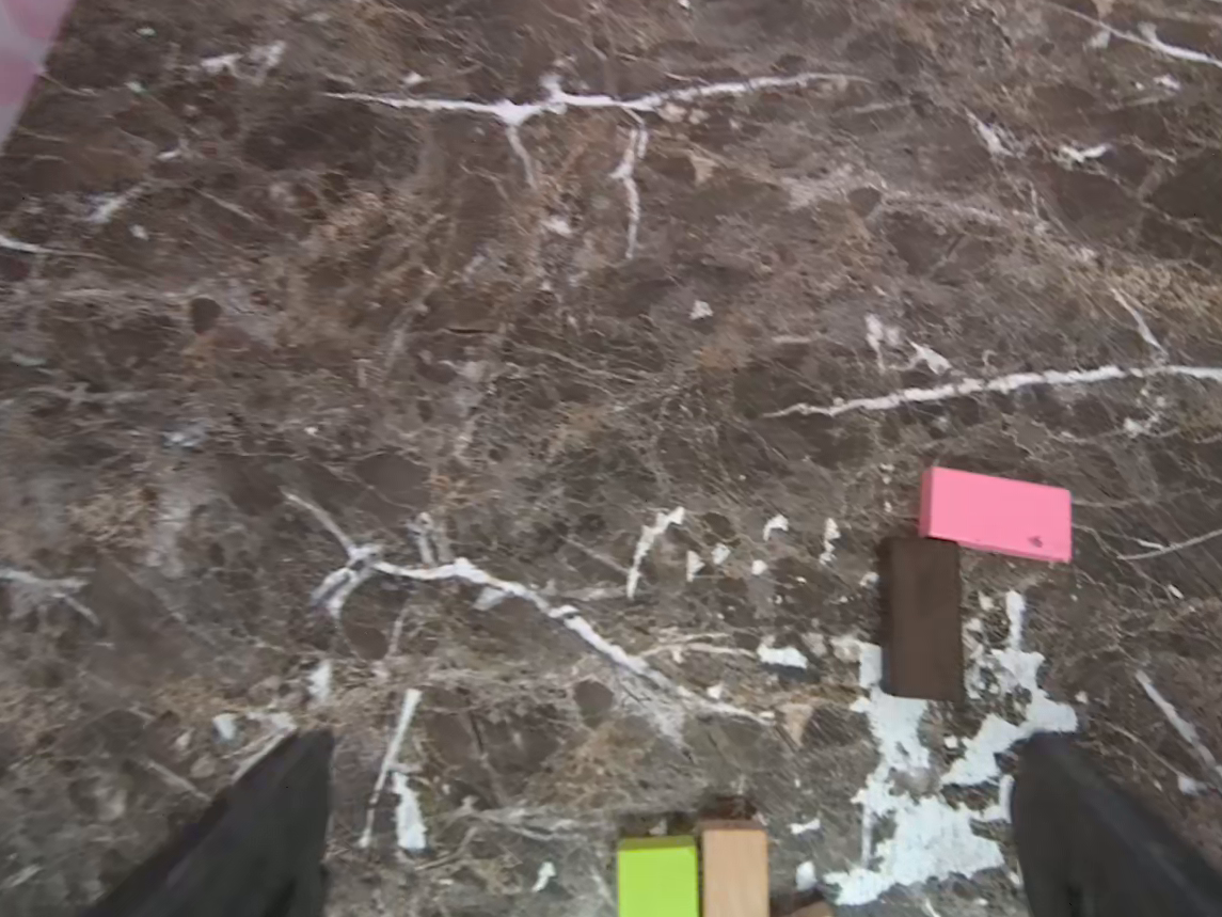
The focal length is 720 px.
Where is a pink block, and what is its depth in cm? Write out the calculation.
Pixel: (996, 515)
Edge pixels: (921, 501), (1070, 527)
Size in pixels = √((1070 - 921)² + (527 - 501)²) = 151 px
Real size ≈ 6.4 cm
Depth = focal length × real size / size in pixels = 720 × 6.4 / 151 = 30.5 cm
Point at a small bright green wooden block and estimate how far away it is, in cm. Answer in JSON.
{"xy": [654, 862], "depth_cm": 27.0}
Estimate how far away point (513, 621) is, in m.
0.308
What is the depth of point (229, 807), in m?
0.077
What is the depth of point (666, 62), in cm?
39.3
